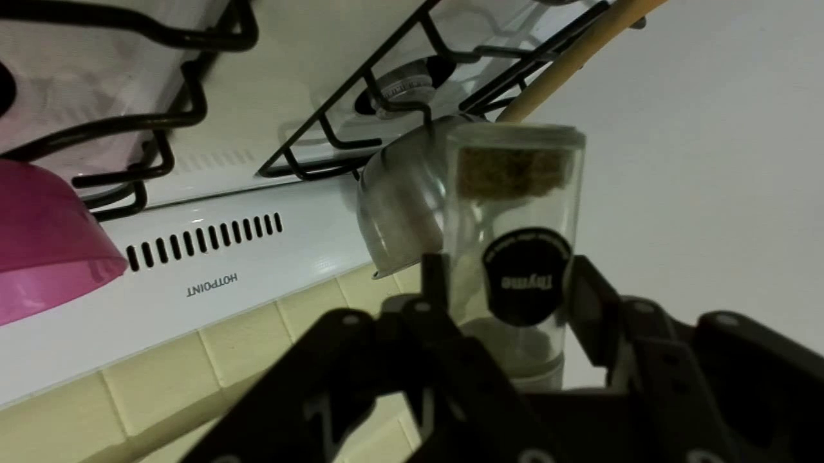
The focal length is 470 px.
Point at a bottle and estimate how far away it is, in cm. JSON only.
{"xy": [516, 161], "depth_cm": 13.5}
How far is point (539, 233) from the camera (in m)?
0.14
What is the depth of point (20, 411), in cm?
35.9
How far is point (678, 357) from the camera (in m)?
0.10
